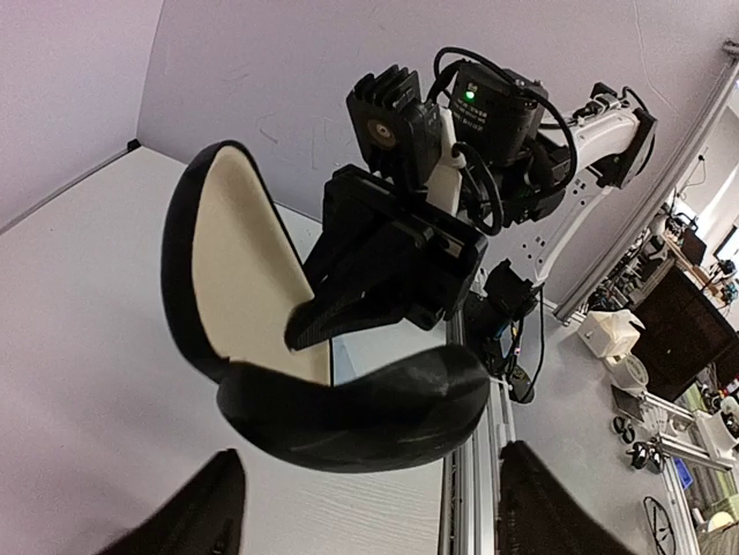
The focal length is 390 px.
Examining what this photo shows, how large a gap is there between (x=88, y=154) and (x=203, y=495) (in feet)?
2.537

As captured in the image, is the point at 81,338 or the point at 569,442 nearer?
the point at 81,338

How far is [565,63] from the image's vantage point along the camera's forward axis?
562 millimetres

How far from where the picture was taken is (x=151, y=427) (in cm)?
35.0

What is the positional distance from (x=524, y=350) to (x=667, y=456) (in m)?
0.438

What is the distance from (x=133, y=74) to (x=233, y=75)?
213 millimetres

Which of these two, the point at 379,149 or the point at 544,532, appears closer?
the point at 544,532

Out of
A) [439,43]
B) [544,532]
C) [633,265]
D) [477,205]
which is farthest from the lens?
[633,265]

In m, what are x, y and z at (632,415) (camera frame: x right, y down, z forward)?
(0.583, 0.307, 0.661)

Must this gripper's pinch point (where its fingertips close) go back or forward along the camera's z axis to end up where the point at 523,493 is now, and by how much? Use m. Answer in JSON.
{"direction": "back", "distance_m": 0.022}

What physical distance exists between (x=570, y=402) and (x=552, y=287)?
29.0 cm

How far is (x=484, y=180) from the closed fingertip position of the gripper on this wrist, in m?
0.198

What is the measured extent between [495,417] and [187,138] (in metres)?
0.785

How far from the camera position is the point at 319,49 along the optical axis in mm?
623

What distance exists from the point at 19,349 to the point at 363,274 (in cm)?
42.0

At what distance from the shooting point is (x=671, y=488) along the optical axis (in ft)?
1.757

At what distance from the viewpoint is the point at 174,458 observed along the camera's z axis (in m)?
0.336

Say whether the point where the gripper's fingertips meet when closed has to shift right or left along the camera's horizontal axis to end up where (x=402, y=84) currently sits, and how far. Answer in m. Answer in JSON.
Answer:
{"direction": "right", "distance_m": 0.019}

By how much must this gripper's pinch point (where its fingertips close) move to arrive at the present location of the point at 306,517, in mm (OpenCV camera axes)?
(-52, 197, 251)

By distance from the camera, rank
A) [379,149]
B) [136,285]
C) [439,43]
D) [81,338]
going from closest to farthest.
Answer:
[379,149] → [81,338] → [136,285] → [439,43]

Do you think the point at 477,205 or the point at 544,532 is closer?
the point at 544,532

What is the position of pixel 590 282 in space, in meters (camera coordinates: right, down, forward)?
(0.524, 0.026, 0.785)

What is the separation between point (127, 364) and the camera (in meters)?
0.388

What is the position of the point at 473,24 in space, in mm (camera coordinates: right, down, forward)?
(195, -416, 559)

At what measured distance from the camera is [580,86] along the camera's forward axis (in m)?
0.579

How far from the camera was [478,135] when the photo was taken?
23.3cm

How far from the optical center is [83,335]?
385 mm
